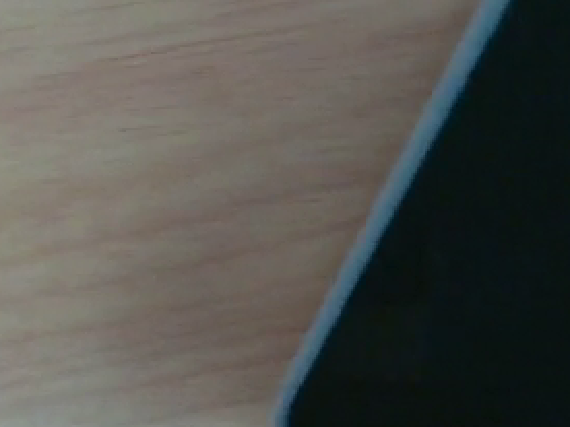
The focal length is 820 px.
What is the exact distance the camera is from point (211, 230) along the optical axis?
13.7 cm

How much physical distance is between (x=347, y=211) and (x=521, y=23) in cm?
3.9

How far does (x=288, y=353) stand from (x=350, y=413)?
0.02 metres

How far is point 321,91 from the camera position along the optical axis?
0.14 meters

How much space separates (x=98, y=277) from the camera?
0.14m

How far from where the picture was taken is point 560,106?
12.5cm

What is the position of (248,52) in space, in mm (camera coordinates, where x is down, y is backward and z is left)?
(-26, -137, 6)

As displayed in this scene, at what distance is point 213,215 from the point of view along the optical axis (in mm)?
137

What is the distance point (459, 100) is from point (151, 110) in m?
0.05

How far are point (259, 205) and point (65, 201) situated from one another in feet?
0.11

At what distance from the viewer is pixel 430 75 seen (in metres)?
0.14

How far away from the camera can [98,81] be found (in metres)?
0.14

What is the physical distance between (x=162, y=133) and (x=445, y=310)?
55 millimetres

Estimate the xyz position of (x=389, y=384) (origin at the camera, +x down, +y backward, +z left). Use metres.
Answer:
(0.027, -0.126, -0.016)

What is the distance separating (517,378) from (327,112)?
5.2 centimetres

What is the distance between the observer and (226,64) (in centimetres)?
13.8

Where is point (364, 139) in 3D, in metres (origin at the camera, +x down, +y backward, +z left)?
(-0.012, -0.136, -0.013)

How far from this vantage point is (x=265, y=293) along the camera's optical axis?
136 millimetres
